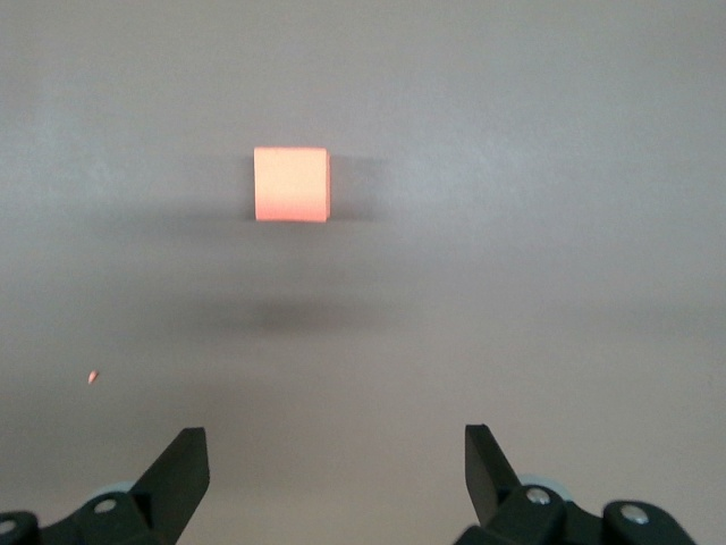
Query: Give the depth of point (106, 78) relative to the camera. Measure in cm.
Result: Approximately 40.8 centimetres.
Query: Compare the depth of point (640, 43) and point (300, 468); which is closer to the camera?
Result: Point (640, 43) is closer.
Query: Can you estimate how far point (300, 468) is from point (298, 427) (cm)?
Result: 4.8 centimetres or so.
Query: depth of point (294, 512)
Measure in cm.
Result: That's 48.4 centimetres.
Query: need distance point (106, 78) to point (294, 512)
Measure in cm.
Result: Somewhere around 48.3 centimetres.
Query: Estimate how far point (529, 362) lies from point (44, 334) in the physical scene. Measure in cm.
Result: Best guess: 50.4 centimetres.
